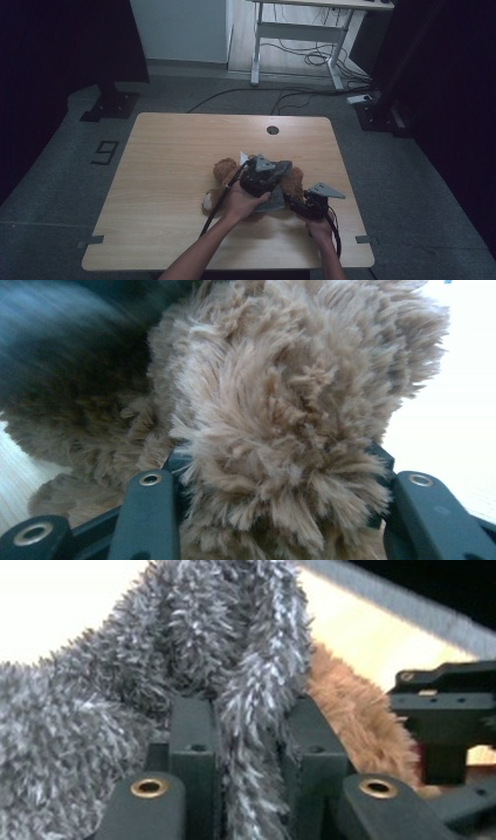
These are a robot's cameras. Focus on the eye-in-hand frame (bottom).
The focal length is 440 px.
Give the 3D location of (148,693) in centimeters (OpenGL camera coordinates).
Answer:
(-3.2, 0.2, -13.8)

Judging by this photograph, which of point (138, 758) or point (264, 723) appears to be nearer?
point (264, 723)

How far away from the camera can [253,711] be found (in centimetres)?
9.4

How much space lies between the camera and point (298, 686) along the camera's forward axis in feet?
0.335

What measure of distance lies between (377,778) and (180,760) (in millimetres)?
37

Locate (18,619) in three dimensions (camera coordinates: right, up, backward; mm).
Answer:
(-168, 59, -311)

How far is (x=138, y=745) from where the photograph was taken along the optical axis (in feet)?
0.436

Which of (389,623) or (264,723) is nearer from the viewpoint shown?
(264,723)

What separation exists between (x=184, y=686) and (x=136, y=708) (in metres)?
0.029

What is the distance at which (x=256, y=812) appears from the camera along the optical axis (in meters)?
0.086

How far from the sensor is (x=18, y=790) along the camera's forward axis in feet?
0.424

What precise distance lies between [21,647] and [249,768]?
0.261 meters

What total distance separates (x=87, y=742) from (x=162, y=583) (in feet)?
0.181

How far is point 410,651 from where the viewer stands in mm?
349

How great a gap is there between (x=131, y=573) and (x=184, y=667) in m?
0.275

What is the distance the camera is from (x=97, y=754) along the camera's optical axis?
0.438 feet

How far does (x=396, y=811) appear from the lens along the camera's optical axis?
0.072 m

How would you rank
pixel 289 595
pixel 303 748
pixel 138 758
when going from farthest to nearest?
pixel 138 758
pixel 289 595
pixel 303 748

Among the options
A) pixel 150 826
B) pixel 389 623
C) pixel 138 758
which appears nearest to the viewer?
pixel 150 826

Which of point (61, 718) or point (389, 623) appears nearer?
point (61, 718)

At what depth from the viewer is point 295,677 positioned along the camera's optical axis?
101mm

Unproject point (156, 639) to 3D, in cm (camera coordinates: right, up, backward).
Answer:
(-2.8, 1.8, -13.3)
